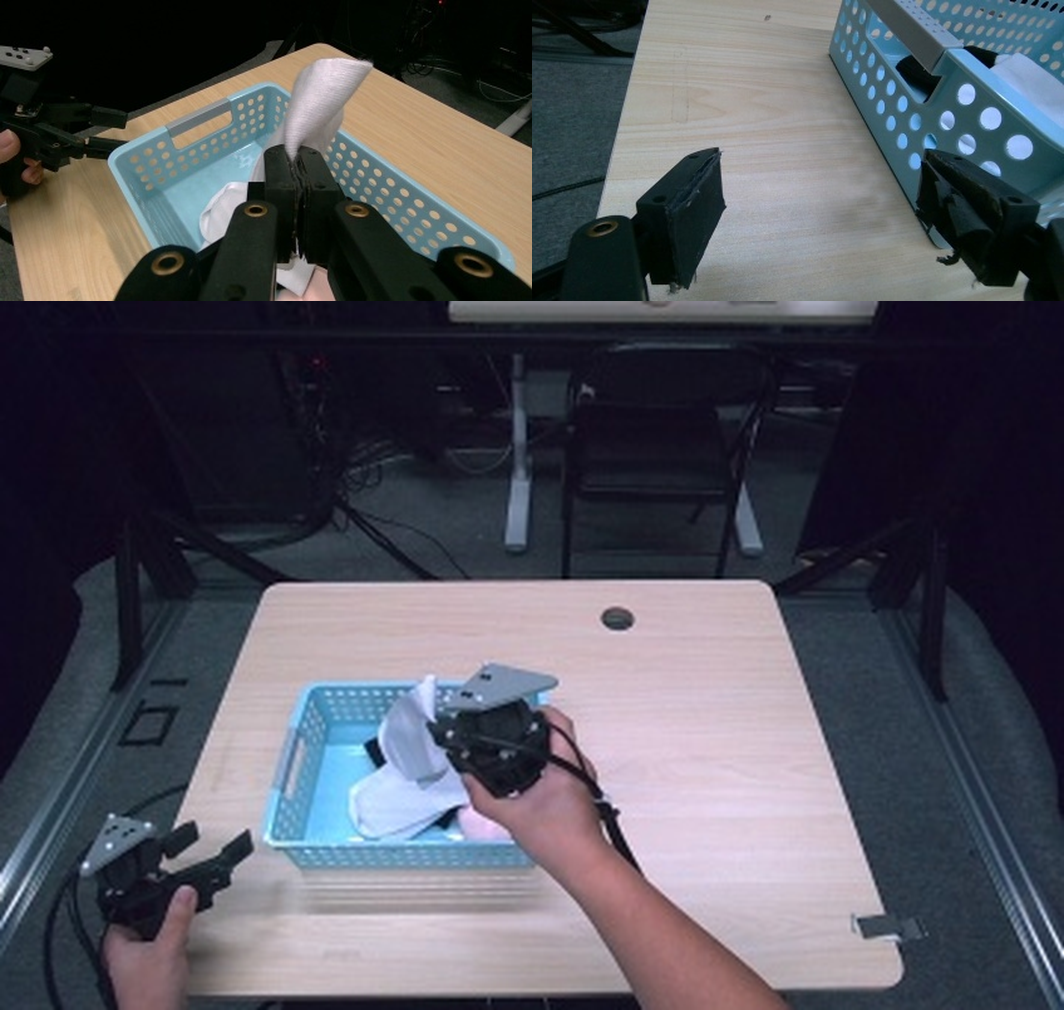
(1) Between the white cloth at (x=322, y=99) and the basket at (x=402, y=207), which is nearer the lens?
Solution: The white cloth.
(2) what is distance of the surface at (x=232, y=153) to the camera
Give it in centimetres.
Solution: 37.1 cm.
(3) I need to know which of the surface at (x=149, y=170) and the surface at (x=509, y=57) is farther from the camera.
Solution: The surface at (x=509, y=57).
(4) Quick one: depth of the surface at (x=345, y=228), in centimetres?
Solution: 6.4 cm.
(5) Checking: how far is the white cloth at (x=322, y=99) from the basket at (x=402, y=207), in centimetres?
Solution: 20.8 cm.
